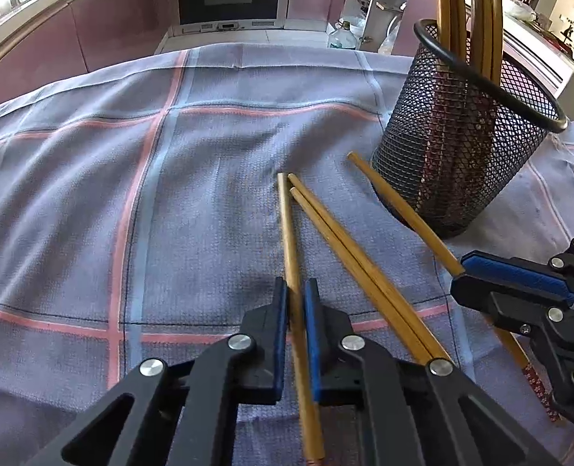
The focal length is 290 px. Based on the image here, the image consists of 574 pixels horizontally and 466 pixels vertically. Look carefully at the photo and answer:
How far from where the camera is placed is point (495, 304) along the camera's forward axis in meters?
0.087

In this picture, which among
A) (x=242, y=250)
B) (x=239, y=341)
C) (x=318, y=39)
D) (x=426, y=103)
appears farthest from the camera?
(x=318, y=39)

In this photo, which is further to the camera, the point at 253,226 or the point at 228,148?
the point at 228,148

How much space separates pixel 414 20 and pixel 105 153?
1.274 metres

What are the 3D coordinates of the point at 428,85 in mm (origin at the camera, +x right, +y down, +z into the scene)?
(61, -63, 100)

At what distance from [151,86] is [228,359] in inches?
8.40

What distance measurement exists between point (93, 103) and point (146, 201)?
125 mm

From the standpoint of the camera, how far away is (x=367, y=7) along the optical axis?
1271 millimetres

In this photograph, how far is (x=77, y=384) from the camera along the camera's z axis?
3.63 inches

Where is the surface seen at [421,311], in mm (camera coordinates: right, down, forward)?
(66, 40, 128)

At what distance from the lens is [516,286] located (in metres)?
0.086

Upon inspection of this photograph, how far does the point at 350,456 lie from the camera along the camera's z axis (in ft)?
0.306

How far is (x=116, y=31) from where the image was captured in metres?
0.826

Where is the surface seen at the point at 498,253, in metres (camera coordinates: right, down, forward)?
(0.136, 0.016, 0.148)

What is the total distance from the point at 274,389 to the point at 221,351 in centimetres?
1.9

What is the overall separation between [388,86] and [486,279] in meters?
0.194

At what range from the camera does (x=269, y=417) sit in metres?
0.101

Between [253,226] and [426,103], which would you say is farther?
[253,226]

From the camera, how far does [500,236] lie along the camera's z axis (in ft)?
0.509

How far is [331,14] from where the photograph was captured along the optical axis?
67.94 inches

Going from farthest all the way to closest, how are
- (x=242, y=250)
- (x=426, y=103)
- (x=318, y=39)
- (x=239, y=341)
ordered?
(x=318, y=39) > (x=242, y=250) > (x=426, y=103) > (x=239, y=341)

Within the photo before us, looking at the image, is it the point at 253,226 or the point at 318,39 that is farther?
the point at 318,39

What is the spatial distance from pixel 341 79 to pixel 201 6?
2.153m
